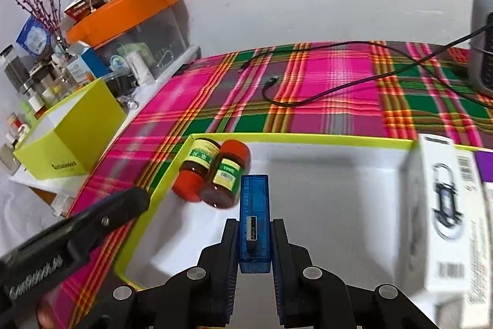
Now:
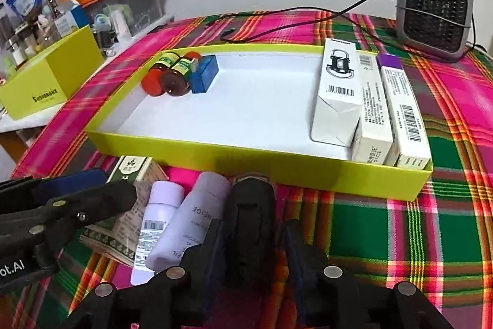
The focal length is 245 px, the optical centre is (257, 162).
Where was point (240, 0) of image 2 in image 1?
[272, 25]
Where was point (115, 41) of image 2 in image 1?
[137, 85]
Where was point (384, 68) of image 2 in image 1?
[487, 187]
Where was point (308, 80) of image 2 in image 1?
[389, 184]
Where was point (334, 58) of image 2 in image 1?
[440, 190]
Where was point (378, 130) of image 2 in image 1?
[478, 313]
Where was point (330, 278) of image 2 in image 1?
on the gripper
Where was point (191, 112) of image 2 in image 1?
hidden
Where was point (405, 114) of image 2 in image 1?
out of view
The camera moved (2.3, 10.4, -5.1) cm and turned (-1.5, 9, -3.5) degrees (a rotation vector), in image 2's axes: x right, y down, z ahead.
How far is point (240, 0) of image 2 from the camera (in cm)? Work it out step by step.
Same point in image 1: (272, 25)
Lens distortion: too large to triangulate
Depth by eye ≈ 58.1 cm
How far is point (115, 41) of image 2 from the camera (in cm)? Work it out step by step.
Same point in image 1: (137, 85)
Lens distortion: too large to triangulate
Depth by eye ≈ 50.6 cm
